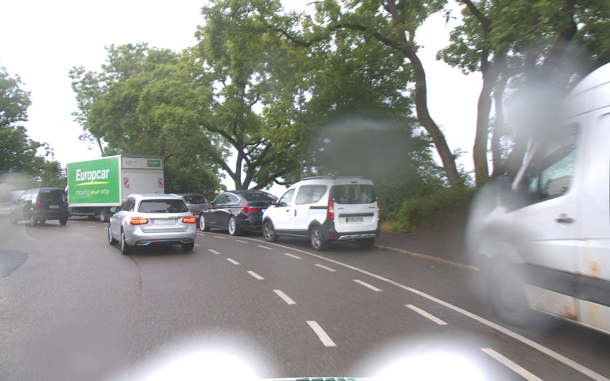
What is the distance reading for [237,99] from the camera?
25277 mm

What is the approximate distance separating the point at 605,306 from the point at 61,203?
25.7 metres

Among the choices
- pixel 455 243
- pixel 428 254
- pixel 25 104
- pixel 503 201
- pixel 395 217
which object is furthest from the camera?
pixel 25 104

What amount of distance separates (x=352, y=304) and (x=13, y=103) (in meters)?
42.6

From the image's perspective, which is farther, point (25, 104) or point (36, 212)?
point (25, 104)

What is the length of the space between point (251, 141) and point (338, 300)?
26164 mm

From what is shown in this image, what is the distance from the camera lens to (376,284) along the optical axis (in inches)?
334

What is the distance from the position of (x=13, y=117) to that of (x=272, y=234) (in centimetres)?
3926

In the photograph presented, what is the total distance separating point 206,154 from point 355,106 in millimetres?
13863

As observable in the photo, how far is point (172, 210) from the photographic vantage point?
12.3 meters

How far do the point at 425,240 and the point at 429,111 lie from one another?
13.4 feet

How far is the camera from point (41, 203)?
81.8 ft

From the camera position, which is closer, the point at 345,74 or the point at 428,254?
the point at 428,254

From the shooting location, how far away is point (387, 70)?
62.6 feet

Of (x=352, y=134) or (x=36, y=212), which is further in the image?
(x=36, y=212)

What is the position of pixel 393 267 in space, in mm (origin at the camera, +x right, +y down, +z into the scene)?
(1707, 1549, 10466)

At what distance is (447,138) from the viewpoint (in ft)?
51.4

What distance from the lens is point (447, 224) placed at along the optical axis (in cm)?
1419

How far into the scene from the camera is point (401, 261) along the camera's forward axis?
36.9ft

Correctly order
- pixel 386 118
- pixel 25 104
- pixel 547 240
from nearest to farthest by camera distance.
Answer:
pixel 547 240
pixel 386 118
pixel 25 104

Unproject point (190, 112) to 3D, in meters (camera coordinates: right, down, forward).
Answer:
(-5.30, -3.18, 22.69)

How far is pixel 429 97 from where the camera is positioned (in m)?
16.1

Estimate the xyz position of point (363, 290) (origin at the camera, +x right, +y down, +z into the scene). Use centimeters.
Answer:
(83, 153, 798)
